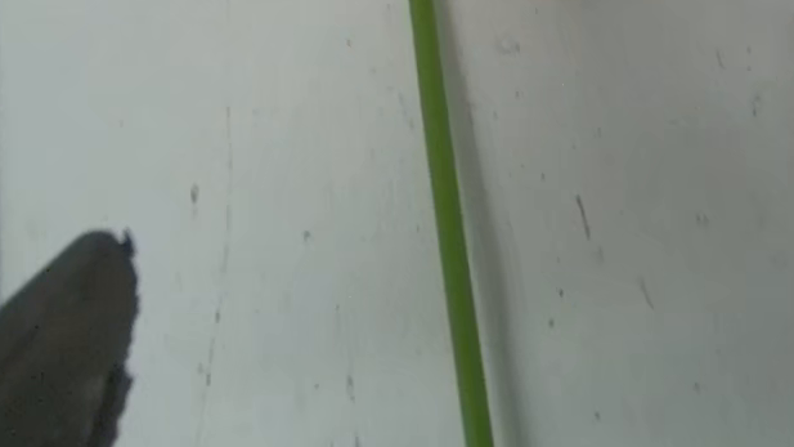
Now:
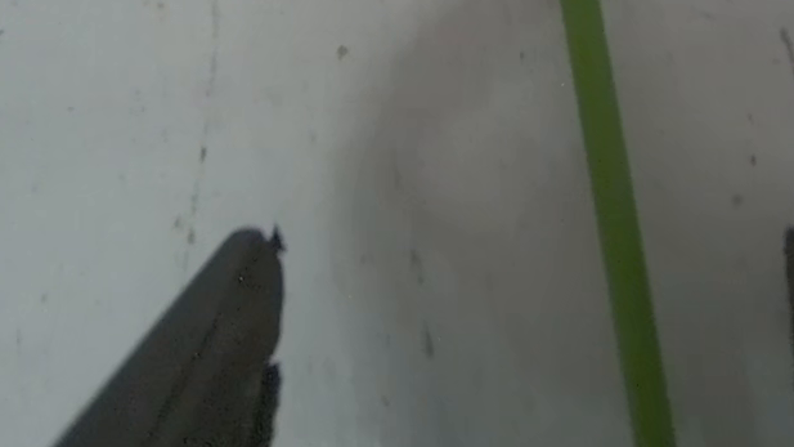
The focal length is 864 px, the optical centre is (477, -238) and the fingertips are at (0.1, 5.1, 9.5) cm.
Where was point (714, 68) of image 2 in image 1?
[535, 227]
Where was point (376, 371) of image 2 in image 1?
out of view
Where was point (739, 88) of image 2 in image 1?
[551, 240]
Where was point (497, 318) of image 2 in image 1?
[402, 424]
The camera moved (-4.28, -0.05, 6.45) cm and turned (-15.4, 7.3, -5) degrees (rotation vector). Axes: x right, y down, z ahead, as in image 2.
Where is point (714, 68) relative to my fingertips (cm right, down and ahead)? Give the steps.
Match in image 1: (535, 227)
Lens distortion: small
Without the rotation = (535, 227) rotated by (15.4, -7.3, 5) degrees = (397, -41)
Shift in x = 397 - 714 = -317 px
Pixels from centre = 397 - 477 = -80 px
Depth = (focal length * move right - pixels from centre * move ahead) / shift = (864 * (-4.28) - (-80) * 6.45) / (-317) = (-3697.92 - (-516)) / (-317) = -3181.92 / (-317) = 10.0 cm
Right of the camera ≈ 2.7 cm
Down from the camera ≈ 3.3 cm
Offset = (right, down, depth) - fingertips = (2.7, 3.3, 10.0) - (0.1, 5.1, 9.5) = (2.6, -1.8, 0.5) cm
Between the fingers? maybe
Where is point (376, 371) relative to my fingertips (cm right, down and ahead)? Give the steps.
Match in image 1: out of view, so can't triangulate
Depth ≈ 10.3 cm
Right of the camera ≈ -1.2 cm
Down from the camera ≈ 6.8 cm
Offset = (right, down, depth) - fingertips = (-1.2, 6.8, 10.3) - (0.1, 5.1, 9.5) = (-1.3, 1.7, 0.8) cm
Between the fingers? no
